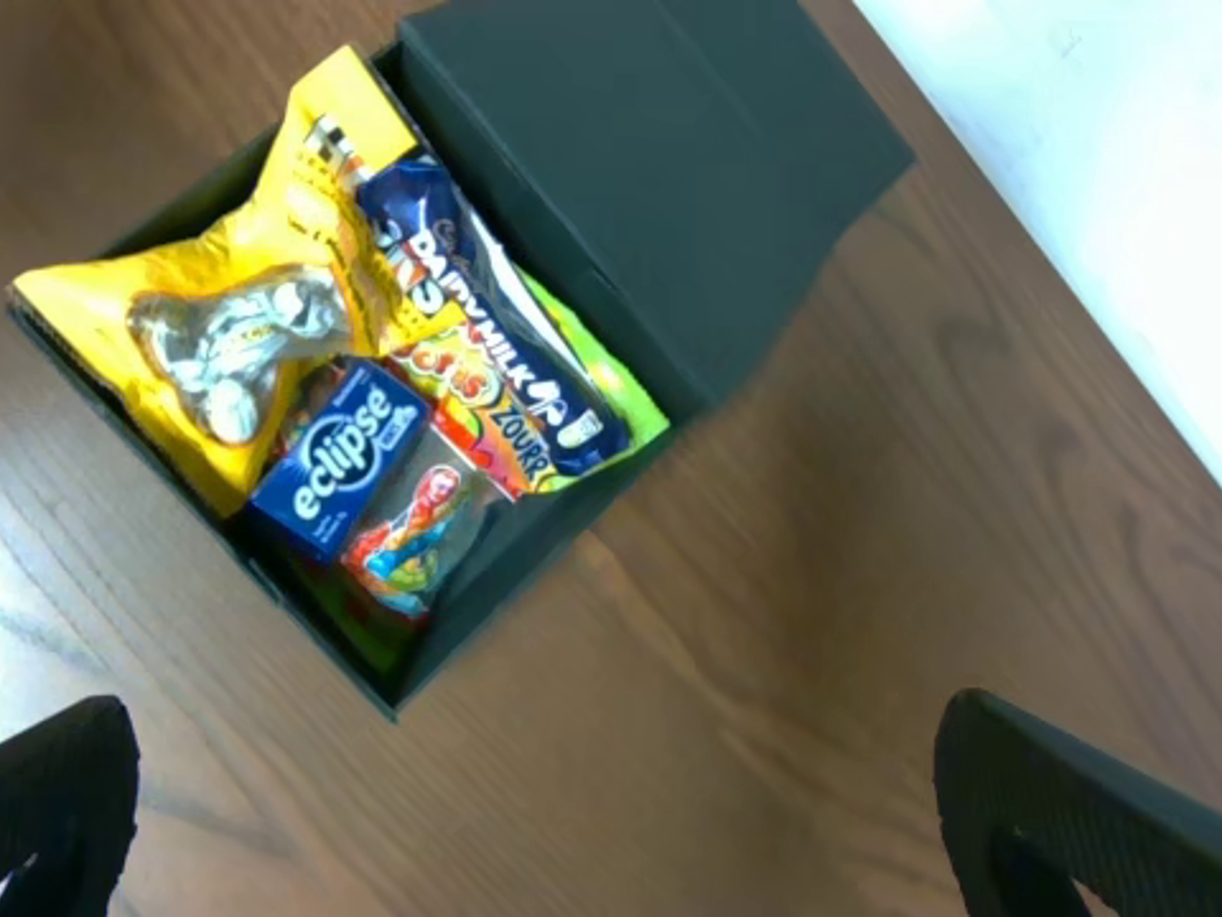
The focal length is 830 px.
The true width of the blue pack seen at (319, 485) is 3.6 cm.
